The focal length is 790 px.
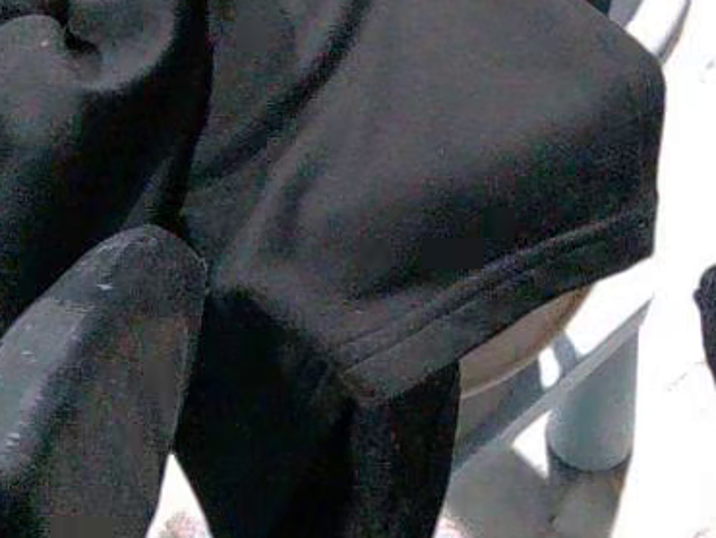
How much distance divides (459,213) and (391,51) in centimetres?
5.8

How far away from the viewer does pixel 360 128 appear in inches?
8.46

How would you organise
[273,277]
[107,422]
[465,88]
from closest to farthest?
[107,422] → [273,277] → [465,88]

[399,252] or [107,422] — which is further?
[399,252]

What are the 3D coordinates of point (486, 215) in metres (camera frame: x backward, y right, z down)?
(-0.206, 0.035, -0.014)

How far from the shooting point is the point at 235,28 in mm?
243

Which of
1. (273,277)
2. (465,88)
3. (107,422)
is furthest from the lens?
(465,88)

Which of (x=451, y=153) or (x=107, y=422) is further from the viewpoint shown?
(x=451, y=153)

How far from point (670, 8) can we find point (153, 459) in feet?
0.735

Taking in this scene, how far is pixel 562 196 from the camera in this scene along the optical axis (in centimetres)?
21.2

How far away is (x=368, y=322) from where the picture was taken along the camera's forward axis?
0.194 metres

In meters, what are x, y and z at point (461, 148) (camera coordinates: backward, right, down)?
(-0.210, 0.029, -0.033)

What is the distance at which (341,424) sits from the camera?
217 mm

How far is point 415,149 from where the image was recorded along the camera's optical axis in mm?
210

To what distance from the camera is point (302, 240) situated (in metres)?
0.198

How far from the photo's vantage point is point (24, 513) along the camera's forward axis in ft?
0.195

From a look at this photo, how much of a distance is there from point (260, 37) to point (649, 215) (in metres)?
0.129

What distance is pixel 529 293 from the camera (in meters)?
0.209

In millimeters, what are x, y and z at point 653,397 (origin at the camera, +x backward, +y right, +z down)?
(-730, 284, 124)

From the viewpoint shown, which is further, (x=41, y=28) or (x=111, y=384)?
(x=41, y=28)

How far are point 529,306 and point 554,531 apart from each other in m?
0.531

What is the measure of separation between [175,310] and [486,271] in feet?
0.403
